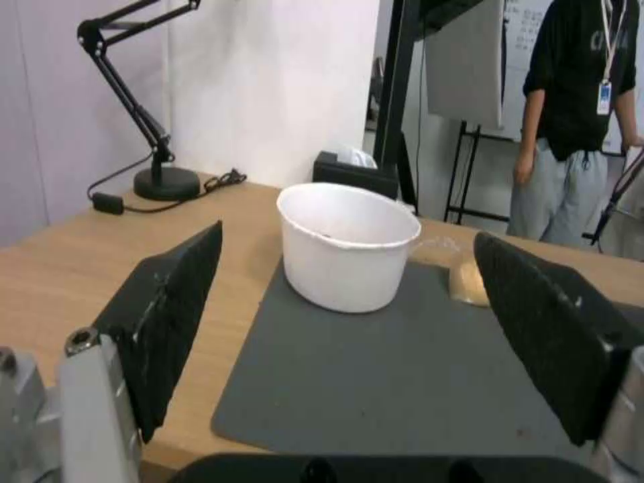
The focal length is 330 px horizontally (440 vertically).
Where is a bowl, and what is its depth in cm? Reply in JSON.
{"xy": [345, 245], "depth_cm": 41.7}
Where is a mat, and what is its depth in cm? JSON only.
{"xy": [376, 376], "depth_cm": 38.5}
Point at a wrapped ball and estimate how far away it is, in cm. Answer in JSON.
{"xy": [468, 282], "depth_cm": 53.4}
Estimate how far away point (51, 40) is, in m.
0.847
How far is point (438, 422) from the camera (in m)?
0.344
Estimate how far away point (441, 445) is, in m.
0.322
